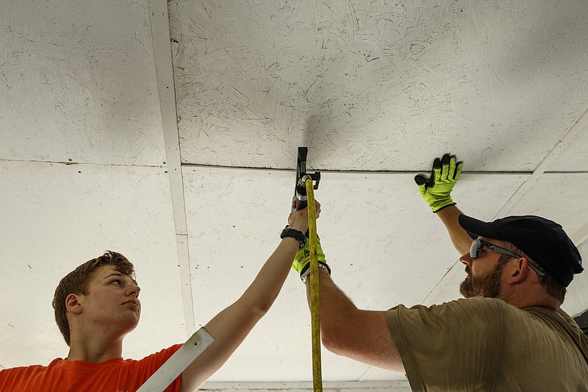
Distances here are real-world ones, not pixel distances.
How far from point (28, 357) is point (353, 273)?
1764mm

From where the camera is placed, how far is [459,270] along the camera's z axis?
2.14 m

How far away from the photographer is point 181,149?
5.00 ft

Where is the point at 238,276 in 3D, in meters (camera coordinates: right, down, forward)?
(-0.24, 0.34, 2.06)

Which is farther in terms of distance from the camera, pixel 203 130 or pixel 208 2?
pixel 203 130

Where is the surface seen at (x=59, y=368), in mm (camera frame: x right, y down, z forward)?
(-600, 443, 1245)

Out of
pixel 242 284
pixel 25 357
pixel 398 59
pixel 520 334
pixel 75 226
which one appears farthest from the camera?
pixel 25 357

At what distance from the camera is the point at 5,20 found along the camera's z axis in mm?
1175

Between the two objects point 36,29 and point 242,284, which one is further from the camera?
point 242,284

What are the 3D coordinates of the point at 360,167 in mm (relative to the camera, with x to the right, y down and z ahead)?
(227, -98, 1656)

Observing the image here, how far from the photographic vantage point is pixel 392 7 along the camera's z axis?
1.21 meters

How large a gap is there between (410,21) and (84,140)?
100 centimetres

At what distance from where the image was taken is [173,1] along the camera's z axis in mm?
1154

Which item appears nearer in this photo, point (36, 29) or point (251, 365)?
point (36, 29)

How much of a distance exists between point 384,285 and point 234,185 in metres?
0.95

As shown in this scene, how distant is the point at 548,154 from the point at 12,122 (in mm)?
1699

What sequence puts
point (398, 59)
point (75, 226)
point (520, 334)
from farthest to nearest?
point (75, 226), point (398, 59), point (520, 334)

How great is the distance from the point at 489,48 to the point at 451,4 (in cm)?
19

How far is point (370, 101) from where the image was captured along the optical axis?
1.43 metres

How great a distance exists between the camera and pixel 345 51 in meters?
1.29

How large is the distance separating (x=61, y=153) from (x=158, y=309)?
97 cm

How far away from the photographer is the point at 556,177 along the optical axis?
176cm

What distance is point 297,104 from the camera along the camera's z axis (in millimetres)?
1422
